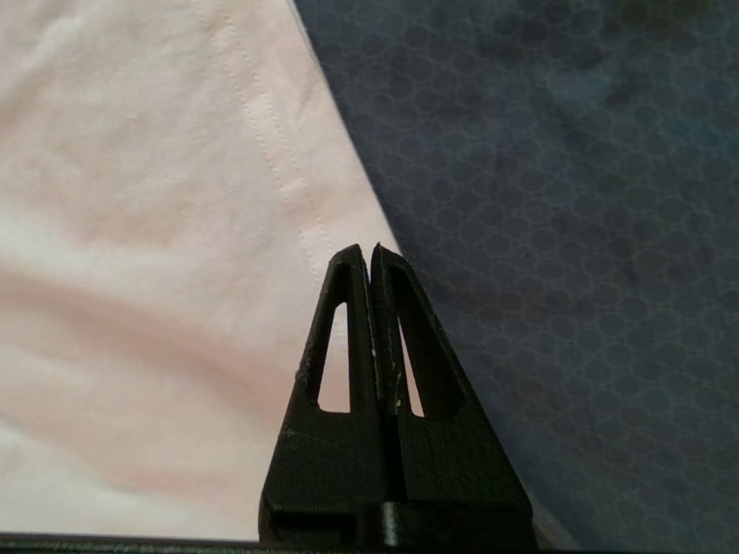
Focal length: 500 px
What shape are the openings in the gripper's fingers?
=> They are long and narrow, tapering towards the fingertips.
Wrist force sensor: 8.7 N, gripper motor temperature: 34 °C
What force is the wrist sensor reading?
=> 8.7 N
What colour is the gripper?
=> Black
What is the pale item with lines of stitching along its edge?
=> A piece of fabric
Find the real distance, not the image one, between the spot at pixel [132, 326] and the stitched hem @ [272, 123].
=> My estimate is 0.078 m.
